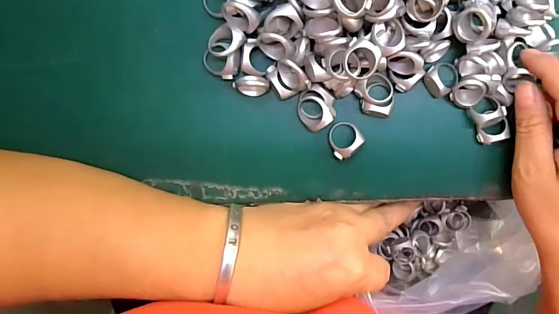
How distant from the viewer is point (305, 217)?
0.796ft

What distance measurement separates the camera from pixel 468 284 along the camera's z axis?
0.912ft

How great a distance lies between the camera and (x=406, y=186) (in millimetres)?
260

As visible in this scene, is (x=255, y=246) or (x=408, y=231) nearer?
(x=255, y=246)

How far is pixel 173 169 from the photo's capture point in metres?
0.269

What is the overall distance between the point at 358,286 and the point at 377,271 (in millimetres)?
18

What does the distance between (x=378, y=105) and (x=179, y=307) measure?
0.522 feet

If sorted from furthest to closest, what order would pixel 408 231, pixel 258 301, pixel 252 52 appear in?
pixel 408 231 > pixel 252 52 > pixel 258 301

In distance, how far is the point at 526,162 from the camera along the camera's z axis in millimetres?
219

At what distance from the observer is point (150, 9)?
25.8cm

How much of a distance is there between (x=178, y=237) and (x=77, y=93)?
0.386 ft

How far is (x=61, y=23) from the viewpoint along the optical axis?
265mm

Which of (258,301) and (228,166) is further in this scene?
(228,166)

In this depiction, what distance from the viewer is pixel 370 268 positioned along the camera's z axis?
0.236 meters

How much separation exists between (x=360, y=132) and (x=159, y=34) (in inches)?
5.48

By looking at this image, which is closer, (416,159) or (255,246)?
(255,246)

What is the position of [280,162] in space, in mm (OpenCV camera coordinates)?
(2, 4, 263)

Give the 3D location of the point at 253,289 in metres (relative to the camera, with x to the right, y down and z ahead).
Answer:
(-0.012, 0.072, 0.225)

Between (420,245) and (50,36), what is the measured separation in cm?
31.5

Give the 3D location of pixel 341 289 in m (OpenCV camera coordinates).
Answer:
(0.036, 0.075, 0.225)

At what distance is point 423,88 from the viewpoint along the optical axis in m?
0.253

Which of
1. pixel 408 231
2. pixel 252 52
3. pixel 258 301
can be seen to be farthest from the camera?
pixel 408 231

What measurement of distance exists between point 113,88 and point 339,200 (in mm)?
158
